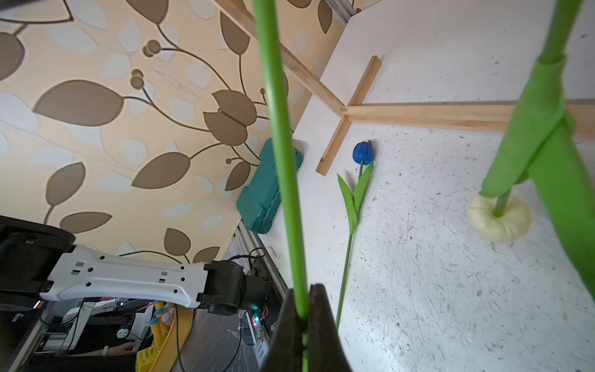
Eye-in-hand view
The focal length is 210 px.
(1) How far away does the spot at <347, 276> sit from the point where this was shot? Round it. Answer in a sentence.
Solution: The distance from the camera to the spot at <347, 276> is 34 centimetres.
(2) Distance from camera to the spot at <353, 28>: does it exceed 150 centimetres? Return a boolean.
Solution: False
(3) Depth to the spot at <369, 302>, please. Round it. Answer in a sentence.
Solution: The spot at <369, 302> appears at a camera distance of 29 centimetres.
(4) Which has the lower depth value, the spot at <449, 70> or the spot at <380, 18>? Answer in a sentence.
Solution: In the comparison between the spot at <449, 70> and the spot at <380, 18>, the closer to the camera is the spot at <449, 70>.
